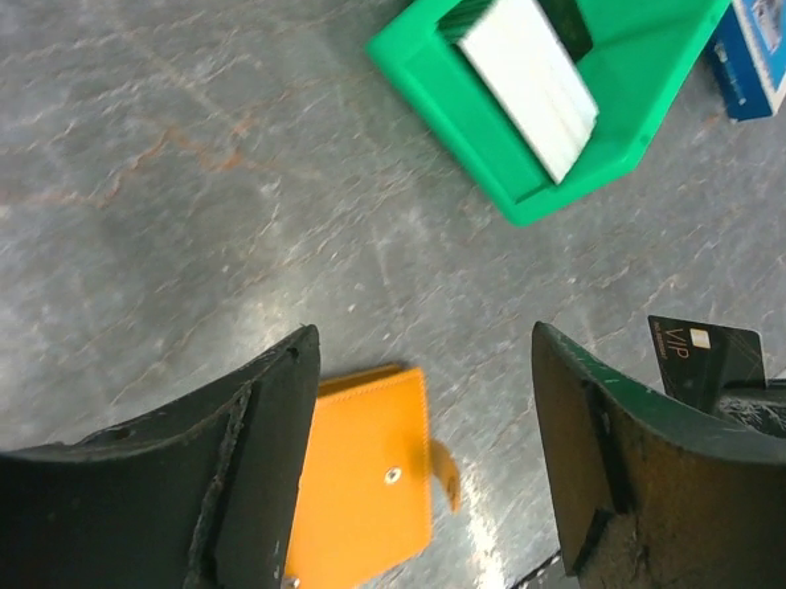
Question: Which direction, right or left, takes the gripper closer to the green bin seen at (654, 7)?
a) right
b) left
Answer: a

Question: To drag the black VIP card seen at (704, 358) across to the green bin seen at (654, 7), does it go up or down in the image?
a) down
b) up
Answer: b

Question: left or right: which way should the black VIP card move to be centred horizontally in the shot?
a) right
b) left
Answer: b

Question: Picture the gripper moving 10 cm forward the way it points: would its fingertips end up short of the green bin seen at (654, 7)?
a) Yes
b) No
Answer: a

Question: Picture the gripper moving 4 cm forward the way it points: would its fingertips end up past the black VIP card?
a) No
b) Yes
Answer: a

